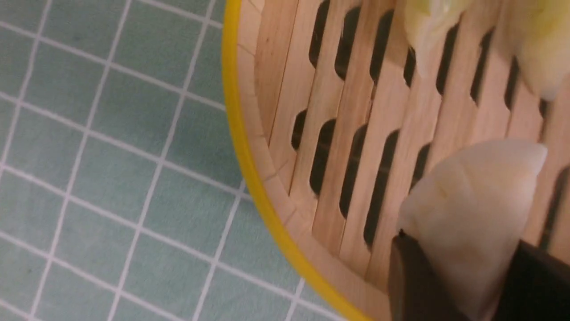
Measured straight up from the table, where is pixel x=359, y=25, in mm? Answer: It's 24 millimetres up.
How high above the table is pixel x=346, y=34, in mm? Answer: Its height is 23 millimetres.
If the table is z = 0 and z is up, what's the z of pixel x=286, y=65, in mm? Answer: Its height is 30 millimetres.
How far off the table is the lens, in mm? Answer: It's 215 millimetres up.
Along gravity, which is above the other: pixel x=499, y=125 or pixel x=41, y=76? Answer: Pixel x=499, y=125 is higher.
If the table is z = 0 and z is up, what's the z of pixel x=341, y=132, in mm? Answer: It's 24 millimetres up.
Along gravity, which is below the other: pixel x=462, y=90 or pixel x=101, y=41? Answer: Pixel x=101, y=41 is lower.
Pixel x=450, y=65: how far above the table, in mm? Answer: Its height is 24 millimetres.
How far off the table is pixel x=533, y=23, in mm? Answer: Its height is 31 millimetres.
